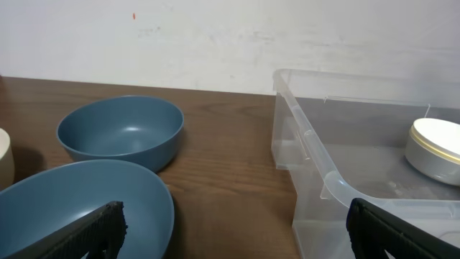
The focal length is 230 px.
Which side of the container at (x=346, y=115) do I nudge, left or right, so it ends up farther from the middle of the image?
left
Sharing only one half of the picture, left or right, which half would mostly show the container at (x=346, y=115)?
right
